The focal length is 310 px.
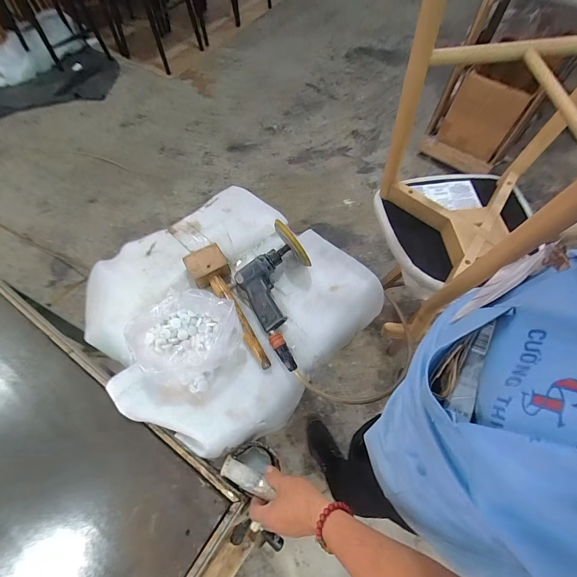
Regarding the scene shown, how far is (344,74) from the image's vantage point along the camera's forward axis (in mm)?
2359

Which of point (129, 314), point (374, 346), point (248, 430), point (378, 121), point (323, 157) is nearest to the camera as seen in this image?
point (248, 430)

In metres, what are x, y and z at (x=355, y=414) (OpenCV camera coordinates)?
(0.252, 0.481, 1.197)

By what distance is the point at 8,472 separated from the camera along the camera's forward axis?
1.583 ft

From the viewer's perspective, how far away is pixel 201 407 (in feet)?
1.74

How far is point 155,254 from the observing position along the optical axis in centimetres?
68.5

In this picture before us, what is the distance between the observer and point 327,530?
0.38 m

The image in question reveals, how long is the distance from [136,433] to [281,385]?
10.11 inches

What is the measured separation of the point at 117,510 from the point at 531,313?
0.58 m

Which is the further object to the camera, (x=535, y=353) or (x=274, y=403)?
(x=274, y=403)

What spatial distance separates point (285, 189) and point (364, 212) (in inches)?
17.84

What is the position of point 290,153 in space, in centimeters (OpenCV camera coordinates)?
(0.9, -82.5, 189.9)

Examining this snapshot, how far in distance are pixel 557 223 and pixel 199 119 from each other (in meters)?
2.05

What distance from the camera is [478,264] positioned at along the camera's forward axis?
59.5cm

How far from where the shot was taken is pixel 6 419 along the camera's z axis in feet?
1.69

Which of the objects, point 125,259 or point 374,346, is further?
point 374,346

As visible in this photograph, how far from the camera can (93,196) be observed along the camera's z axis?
163.6 centimetres

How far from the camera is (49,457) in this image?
1.609 feet

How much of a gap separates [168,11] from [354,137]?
1.52 m

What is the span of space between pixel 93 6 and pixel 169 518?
2740 millimetres

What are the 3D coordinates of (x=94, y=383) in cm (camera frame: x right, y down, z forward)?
(-35.2, 17.1, 54.4)

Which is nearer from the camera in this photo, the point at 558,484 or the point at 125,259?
the point at 558,484

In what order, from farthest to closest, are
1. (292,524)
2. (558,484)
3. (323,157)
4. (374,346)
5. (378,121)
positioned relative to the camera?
1. (378,121)
2. (323,157)
3. (374,346)
4. (292,524)
5. (558,484)
